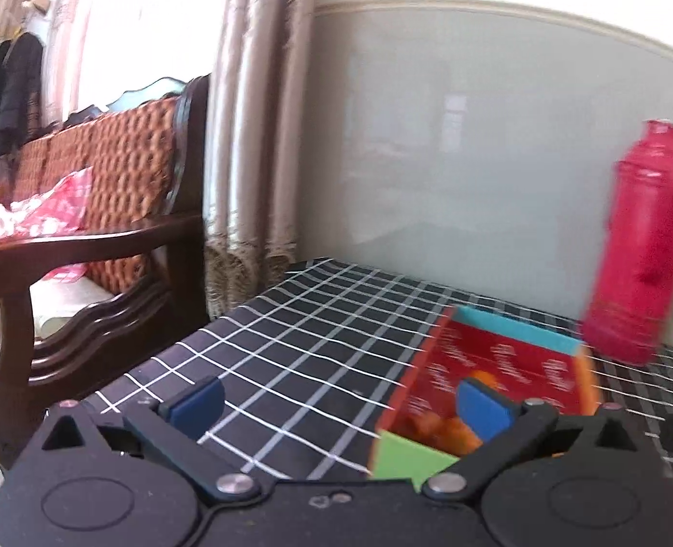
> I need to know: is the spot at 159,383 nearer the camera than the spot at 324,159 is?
Yes.
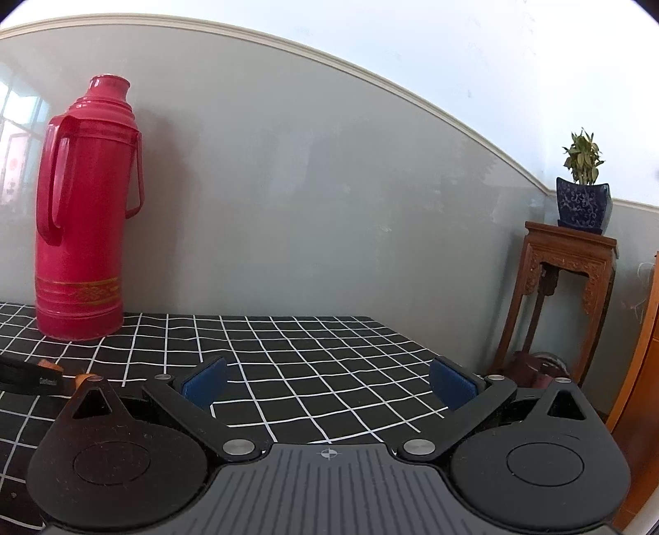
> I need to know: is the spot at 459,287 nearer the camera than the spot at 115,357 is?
No.
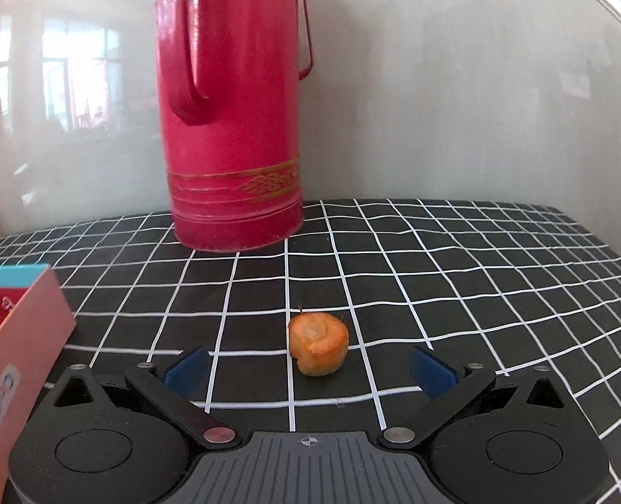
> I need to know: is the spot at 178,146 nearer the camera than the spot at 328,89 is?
Yes.
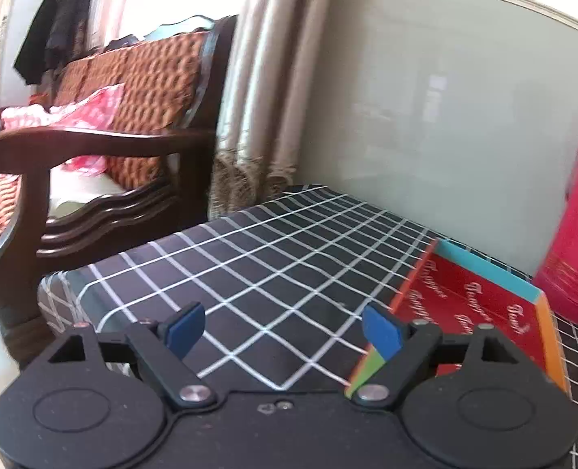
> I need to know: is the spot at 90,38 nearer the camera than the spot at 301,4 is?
No.
